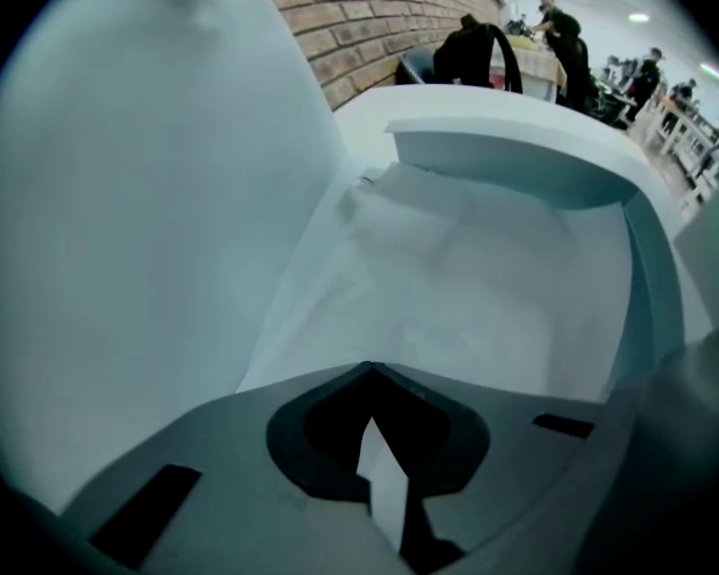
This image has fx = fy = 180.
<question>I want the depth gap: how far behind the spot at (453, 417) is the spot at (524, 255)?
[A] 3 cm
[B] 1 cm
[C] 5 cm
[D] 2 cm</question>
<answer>C</answer>
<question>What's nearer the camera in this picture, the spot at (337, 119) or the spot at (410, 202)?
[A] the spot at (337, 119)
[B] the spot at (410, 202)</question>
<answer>B</answer>
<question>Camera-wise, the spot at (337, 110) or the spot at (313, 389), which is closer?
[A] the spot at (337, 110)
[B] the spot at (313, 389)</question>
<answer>B</answer>
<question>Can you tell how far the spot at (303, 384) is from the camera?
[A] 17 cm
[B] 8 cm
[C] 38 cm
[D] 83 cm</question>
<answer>B</answer>
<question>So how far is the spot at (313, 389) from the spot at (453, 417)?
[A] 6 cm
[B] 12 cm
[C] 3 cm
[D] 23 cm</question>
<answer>A</answer>
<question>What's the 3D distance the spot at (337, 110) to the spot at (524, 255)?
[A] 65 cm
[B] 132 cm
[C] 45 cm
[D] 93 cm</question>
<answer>C</answer>
